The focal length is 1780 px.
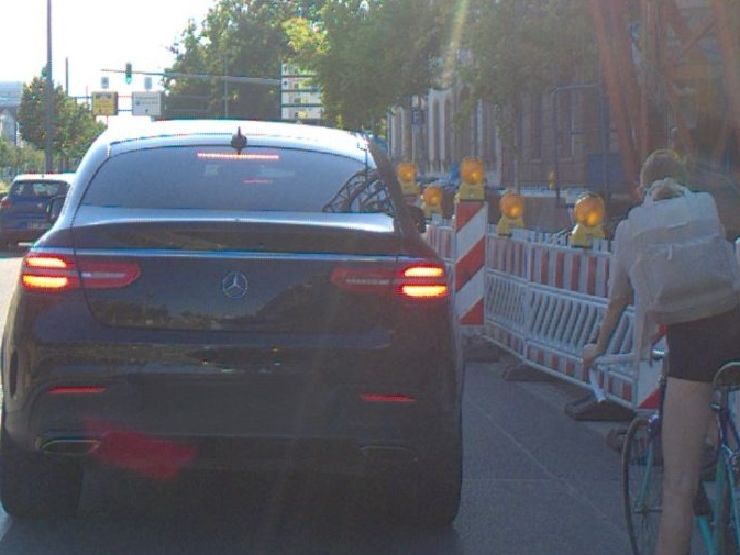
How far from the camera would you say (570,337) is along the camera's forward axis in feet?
41.9

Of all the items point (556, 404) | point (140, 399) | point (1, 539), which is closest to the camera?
point (140, 399)

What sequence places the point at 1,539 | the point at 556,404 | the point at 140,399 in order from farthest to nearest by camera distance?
the point at 556,404
the point at 1,539
the point at 140,399

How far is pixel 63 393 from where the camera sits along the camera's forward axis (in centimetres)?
698

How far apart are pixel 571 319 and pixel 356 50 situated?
31.4 m

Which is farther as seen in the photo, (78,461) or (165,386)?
(78,461)

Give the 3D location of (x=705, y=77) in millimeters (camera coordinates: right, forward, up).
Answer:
(2995, 16016, 1712)

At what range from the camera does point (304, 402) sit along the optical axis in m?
6.98

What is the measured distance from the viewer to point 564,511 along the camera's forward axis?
8401mm

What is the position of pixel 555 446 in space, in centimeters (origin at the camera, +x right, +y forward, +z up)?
(107, 1037, -93)

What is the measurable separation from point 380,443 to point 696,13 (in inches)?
455

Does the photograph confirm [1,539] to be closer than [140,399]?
No

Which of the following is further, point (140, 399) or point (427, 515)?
point (427, 515)

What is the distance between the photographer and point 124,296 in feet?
23.1

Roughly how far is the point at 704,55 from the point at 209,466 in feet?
35.6

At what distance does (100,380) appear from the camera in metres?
6.97

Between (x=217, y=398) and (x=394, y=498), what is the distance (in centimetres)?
160

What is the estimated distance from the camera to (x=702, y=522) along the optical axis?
5785mm

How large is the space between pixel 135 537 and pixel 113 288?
0.92 m

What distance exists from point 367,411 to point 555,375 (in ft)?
22.3

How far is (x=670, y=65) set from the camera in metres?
16.0

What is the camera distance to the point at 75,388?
6.99 m

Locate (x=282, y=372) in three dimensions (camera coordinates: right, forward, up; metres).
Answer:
(-0.34, 6.84, -0.34)
